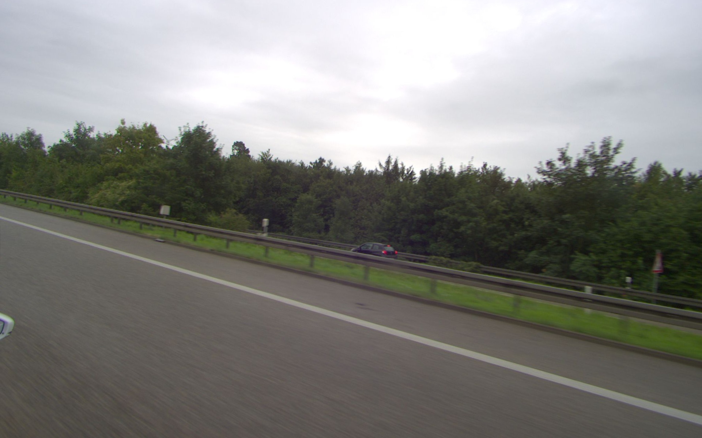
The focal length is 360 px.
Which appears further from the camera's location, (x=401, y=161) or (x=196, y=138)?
(x=401, y=161)

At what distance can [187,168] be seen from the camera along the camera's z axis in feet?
81.7

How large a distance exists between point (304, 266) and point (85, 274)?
542 centimetres

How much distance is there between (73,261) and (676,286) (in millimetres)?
25118

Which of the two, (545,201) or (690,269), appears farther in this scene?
(545,201)

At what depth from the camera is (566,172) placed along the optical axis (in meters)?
26.3

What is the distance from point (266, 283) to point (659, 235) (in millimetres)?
22087

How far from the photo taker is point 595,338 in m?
6.76

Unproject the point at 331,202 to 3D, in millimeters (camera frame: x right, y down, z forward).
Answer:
(-3407, -4056, 58054)

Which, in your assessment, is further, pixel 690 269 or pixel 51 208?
pixel 51 208

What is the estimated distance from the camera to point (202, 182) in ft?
85.9

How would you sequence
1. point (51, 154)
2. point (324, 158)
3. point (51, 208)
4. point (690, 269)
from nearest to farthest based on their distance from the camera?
point (690, 269), point (51, 208), point (51, 154), point (324, 158)

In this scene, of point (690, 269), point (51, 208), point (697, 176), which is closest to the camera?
point (690, 269)

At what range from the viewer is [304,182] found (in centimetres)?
6511

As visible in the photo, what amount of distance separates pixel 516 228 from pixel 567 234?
533 centimetres

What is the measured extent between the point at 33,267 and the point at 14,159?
43253 mm

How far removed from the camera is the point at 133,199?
23.4 metres

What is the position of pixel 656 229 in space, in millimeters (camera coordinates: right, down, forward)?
(16803, 8, 19962)

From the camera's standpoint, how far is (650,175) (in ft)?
129

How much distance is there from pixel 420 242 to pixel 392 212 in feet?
16.2

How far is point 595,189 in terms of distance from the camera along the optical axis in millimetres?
23469

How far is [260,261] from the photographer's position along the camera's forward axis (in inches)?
449

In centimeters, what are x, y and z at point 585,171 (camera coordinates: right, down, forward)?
(1481, -352, 2293)
